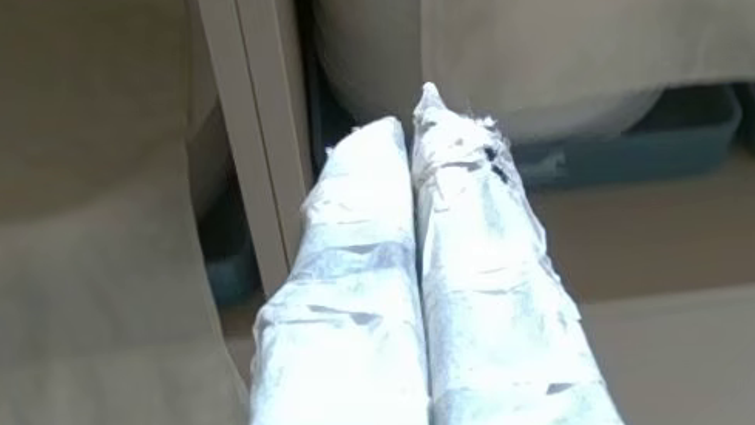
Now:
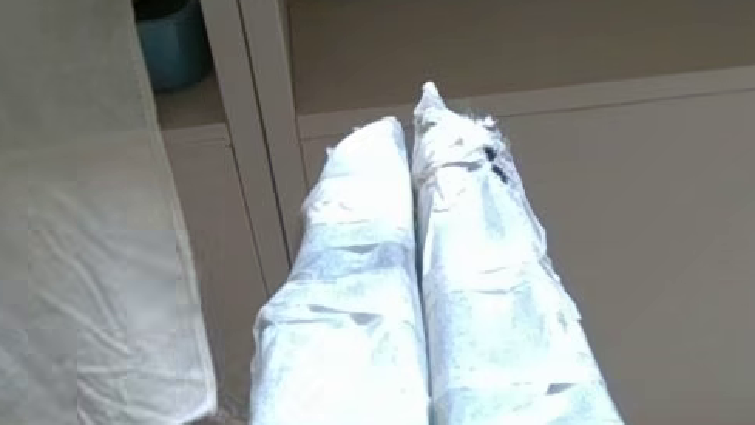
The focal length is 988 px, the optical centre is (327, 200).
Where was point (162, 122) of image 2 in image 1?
[225, 329]
